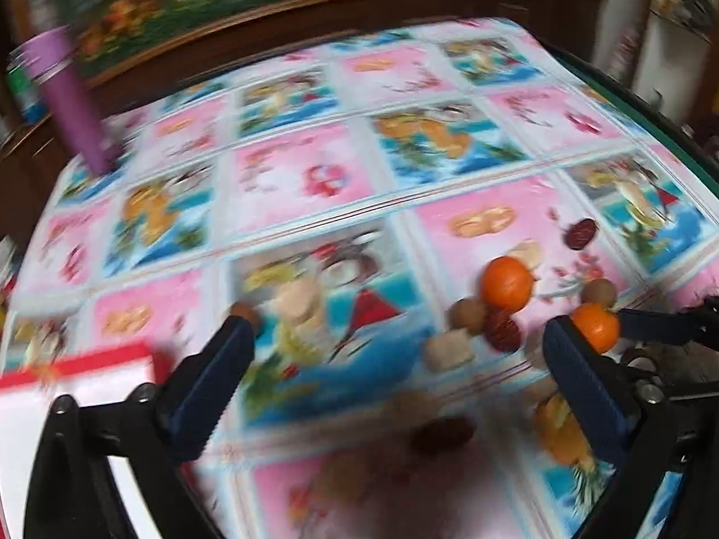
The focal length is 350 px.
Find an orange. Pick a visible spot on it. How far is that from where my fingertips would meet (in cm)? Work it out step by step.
Where the fingertips would meet: pixel (396, 312), depth ≈ 13.1 cm
Orange: pixel (505, 286), depth ≈ 17.9 cm
Ahead = object depth − fingertip depth = 17.9 − 13.1 = 4.8 cm
Right of the fingertips ≈ 5.9 cm
Down from the fingertips ≈ 0.0 cm
Straight-line distance = √(ahead² + right² + down²) = √(4.8² + 5.9² + 0.0²) = 7.6 cm
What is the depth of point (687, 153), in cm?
30.1
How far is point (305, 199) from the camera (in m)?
0.272
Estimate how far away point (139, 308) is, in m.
0.205
